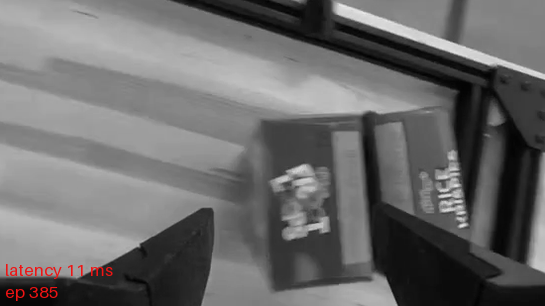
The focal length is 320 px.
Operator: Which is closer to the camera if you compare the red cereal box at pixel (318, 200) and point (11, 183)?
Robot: The red cereal box at pixel (318, 200).
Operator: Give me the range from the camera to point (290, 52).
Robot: About 26.8 centimetres.
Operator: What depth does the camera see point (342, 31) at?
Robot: About 26.0 centimetres from the camera.
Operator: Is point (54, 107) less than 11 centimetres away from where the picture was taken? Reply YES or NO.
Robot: NO.
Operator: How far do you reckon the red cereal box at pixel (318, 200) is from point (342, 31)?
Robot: About 18.0 centimetres apart.
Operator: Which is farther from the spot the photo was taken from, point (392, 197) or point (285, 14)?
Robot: It's point (285, 14).
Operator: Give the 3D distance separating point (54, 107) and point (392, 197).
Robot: Approximately 23.7 centimetres.
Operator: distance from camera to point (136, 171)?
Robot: It's 23.6 centimetres away.
